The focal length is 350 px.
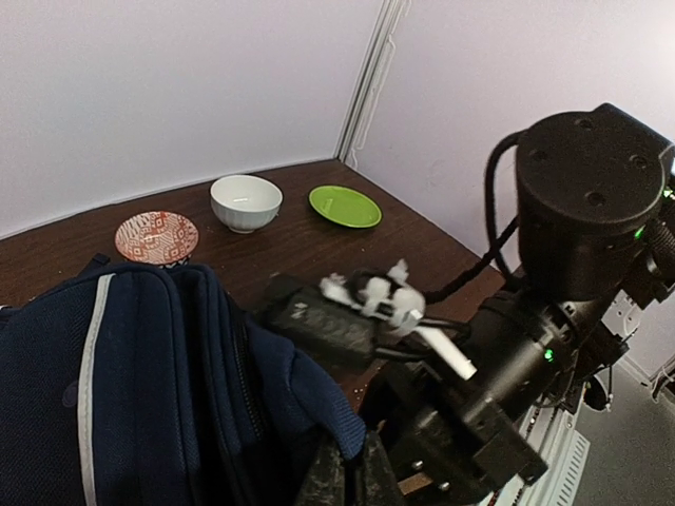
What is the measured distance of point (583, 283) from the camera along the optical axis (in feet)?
0.360

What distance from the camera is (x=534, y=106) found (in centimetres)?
62.2

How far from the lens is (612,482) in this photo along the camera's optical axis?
1.194 ft

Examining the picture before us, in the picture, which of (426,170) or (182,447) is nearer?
(182,447)

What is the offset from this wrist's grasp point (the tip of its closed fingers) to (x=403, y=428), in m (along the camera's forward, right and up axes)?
(0.042, 0.023, -0.016)

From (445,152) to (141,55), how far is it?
26.64 inches

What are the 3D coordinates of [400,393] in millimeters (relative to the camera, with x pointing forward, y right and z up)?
(154, 25, -60)

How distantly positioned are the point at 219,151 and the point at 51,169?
347 mm

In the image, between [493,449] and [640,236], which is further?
[493,449]

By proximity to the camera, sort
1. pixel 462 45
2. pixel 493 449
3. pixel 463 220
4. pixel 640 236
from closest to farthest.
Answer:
pixel 640 236 < pixel 493 449 < pixel 462 45 < pixel 463 220

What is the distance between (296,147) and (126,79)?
0.465 metres

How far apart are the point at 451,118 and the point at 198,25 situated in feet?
1.895

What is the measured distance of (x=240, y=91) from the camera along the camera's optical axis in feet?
2.067

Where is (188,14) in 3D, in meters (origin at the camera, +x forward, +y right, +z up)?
(0.448, -0.261, 0.412)

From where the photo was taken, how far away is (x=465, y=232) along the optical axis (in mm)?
832

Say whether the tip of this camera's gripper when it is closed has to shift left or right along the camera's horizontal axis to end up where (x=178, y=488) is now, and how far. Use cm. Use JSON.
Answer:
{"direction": "left", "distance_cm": 5.2}

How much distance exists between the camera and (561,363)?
14.2cm

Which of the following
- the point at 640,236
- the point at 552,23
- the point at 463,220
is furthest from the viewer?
the point at 463,220

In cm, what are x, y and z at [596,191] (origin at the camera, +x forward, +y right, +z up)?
(9.0, 7.7, 2.2)

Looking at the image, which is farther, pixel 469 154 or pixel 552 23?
pixel 469 154

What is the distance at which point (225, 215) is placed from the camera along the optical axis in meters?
0.522

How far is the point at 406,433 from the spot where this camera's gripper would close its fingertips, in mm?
49

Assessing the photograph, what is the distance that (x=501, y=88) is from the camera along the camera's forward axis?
65.5 centimetres

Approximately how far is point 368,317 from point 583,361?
1.780ft

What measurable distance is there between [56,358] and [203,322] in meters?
0.078

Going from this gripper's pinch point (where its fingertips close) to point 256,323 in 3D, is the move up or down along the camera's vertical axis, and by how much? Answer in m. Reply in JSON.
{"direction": "up", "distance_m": 0.030}

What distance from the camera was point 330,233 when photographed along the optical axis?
652 millimetres
